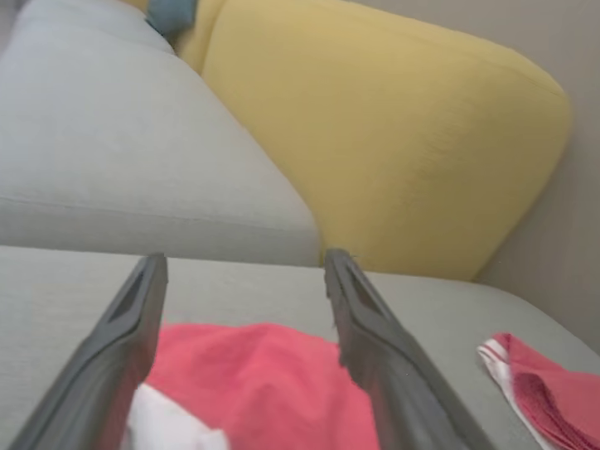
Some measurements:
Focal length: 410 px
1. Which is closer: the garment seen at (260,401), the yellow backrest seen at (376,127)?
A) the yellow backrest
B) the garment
B
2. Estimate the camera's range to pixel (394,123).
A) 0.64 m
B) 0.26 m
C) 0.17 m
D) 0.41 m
A
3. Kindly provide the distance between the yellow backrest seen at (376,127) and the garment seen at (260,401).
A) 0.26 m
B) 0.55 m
B
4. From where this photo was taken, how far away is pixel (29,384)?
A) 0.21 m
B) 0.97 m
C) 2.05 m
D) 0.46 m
A
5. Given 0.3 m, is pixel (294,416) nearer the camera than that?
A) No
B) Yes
B
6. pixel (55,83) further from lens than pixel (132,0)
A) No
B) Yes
A
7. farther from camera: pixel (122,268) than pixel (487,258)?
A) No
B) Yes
A
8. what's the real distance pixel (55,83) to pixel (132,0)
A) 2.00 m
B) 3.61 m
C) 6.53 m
A
